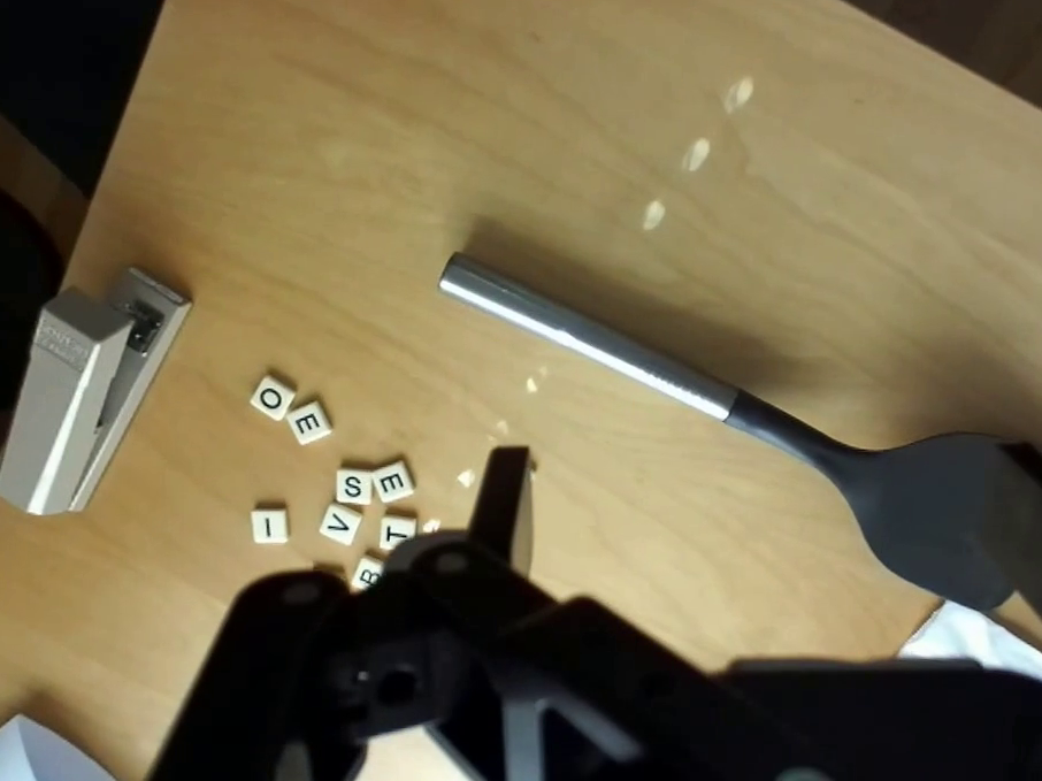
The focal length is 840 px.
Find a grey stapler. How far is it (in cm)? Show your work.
Position in the image: (85, 390)
Edges: (14, 503), (137, 270)
Span in the image = sqrt((137 - 14)^2 + (503 - 270)^2) = 263 px
Physical span ≈ 13.6 cm
Distance from the camera = focal length * physical span / span in the image = 840 * 13.6 / 263 = 43.4 cm
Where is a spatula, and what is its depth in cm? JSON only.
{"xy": [599, 345], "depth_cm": 41.1}
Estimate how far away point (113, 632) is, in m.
0.50
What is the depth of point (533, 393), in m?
0.44
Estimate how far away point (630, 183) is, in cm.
41.3
